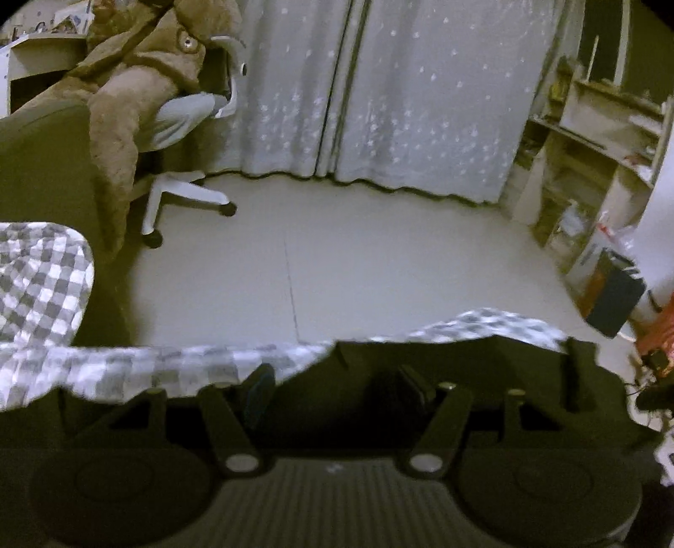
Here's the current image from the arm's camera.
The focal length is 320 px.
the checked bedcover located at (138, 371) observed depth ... 5.7 inches
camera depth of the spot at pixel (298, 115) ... 49.8 inches
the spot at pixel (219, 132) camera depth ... 48.3 inches
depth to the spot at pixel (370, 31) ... 39.8 inches
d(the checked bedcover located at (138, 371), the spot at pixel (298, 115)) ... 55.9 inches
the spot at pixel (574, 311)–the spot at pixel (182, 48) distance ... 65.9 inches
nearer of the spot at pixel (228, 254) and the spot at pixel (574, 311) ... the spot at pixel (228, 254)
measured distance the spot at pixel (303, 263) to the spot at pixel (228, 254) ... 8.9 inches
